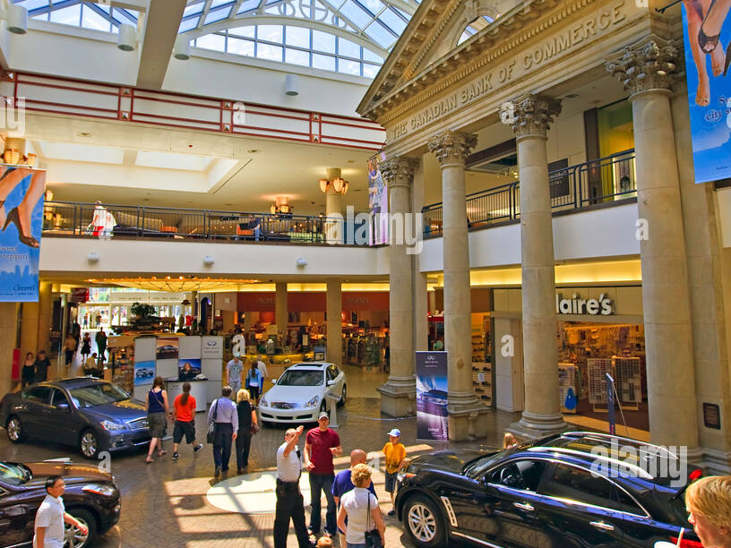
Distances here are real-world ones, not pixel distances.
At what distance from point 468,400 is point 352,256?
783 centimetres

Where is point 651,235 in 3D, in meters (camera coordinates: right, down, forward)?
(4.99, -0.66, 8.69)

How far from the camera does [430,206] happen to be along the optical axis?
60.6ft

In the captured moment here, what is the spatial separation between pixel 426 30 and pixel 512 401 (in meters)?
10.8

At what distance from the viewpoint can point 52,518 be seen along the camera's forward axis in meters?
5.10

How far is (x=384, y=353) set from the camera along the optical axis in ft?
78.8

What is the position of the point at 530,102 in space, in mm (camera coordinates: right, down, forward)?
(3599, -3724, 10889)

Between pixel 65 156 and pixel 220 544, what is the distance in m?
21.5

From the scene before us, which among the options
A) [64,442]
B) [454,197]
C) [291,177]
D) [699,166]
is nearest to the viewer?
[699,166]

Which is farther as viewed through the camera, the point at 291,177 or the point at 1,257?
the point at 291,177

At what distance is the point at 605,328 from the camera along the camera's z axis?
14.1m

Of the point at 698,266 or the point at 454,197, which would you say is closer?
the point at 698,266

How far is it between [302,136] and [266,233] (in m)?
4.00

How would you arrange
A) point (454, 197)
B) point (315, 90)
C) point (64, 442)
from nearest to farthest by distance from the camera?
point (64, 442)
point (454, 197)
point (315, 90)

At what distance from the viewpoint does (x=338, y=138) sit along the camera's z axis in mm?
20004

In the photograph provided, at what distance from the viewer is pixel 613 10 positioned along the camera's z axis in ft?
30.5

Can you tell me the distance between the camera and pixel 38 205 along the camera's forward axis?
11.5 meters

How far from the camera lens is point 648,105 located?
883cm

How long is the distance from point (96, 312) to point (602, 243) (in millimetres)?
40532

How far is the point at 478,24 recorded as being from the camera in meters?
12.8

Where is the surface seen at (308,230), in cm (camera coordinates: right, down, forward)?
(-264, -204, 2375)

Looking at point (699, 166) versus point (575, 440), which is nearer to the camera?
point (575, 440)

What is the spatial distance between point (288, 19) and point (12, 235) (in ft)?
40.8
